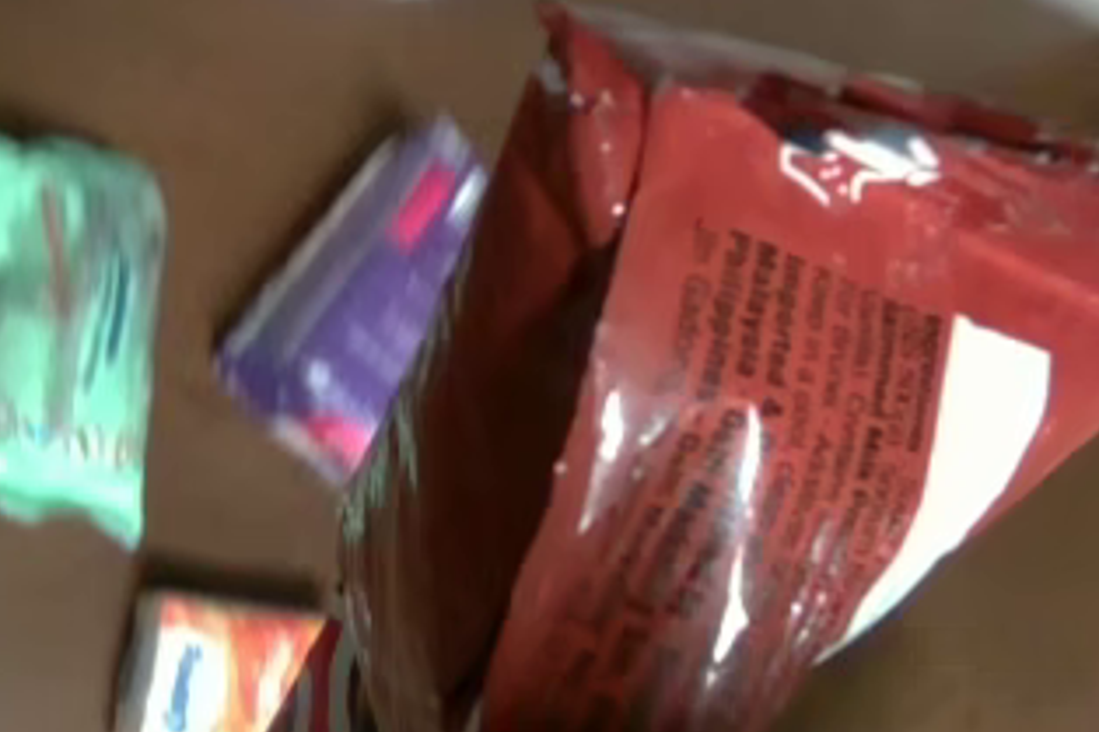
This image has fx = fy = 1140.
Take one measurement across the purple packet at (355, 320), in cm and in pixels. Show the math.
Physical span ≈ 12.6 cm
Edges: (270, 428), (480, 165)
Span in pixels = √((480 − 270)² + (428 − 165)²) = 337 px
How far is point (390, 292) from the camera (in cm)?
40.0
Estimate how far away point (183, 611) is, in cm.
37.5
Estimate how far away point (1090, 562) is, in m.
0.809
